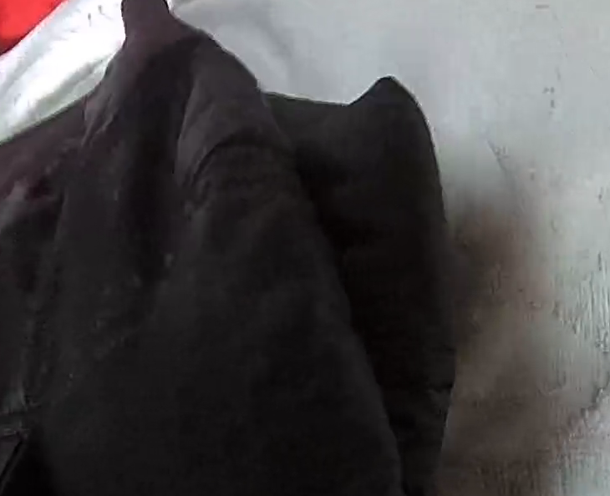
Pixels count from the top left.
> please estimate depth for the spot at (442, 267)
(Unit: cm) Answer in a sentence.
From where the picture was taken, the spot at (442, 267) is about 11.2cm away.
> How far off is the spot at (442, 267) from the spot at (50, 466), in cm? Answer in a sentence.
Measured in 3D, the distance from the spot at (50, 466) to the spot at (442, 267) is 9.4cm.
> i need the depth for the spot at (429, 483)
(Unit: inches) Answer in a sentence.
From the lens, the spot at (429, 483) is about 3.7in away.
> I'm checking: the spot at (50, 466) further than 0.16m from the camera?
No.
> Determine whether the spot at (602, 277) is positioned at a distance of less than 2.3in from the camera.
No.
